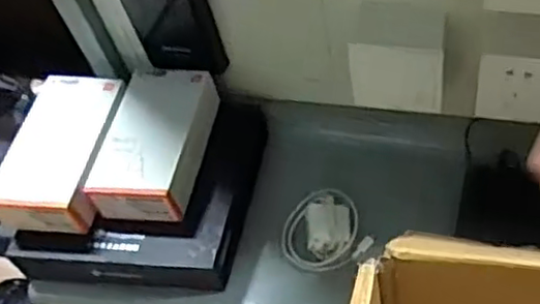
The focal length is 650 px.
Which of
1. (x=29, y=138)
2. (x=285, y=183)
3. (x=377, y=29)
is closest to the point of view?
(x=377, y=29)

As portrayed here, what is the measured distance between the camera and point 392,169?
79.0cm

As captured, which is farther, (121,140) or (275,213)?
(275,213)

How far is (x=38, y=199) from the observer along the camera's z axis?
64.9cm

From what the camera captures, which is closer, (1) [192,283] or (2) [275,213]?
(1) [192,283]

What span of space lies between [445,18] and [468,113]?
0.325ft

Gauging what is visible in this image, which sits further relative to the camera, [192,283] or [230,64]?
[230,64]

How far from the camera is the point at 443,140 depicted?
770 millimetres

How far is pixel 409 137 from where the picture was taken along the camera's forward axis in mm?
781

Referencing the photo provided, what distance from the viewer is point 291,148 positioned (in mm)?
792

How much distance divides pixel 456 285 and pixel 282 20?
344 millimetres

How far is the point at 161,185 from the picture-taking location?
2.117 feet

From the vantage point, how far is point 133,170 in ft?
2.178

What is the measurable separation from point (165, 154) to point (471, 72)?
1.011ft

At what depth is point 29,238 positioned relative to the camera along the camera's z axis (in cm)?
69.1

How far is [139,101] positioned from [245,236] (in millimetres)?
203

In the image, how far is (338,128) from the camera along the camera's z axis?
30.96 inches

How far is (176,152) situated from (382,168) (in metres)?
0.255

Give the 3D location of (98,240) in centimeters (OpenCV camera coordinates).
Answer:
(-15.8, 8.5, 68.1)

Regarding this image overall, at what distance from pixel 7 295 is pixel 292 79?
14.86 inches

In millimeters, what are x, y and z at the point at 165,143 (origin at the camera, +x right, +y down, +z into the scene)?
(-97, -9, 676)

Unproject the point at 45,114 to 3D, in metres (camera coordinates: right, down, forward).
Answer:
(-0.218, -0.038, 0.721)

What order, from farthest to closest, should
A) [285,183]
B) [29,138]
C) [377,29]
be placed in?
1. [285,183]
2. [29,138]
3. [377,29]
